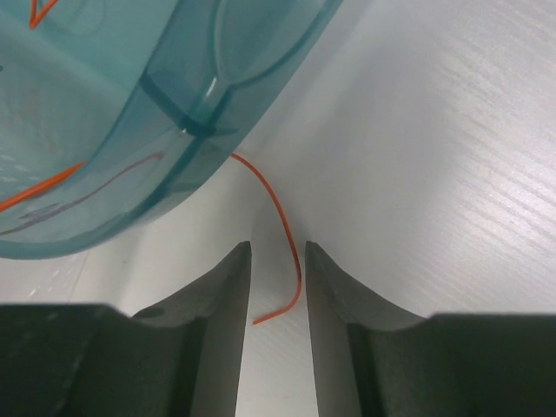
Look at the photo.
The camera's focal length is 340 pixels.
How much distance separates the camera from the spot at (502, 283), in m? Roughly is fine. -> 0.14 m from the camera.
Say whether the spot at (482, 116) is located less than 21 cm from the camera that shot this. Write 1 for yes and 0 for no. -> 1
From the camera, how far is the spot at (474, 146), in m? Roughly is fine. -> The depth is 0.13 m.
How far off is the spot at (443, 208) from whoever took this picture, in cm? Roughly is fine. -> Somewhere near 14 cm.
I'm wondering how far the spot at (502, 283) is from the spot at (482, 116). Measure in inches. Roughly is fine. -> Approximately 3 in.
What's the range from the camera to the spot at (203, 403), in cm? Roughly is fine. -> Looks like 7 cm.
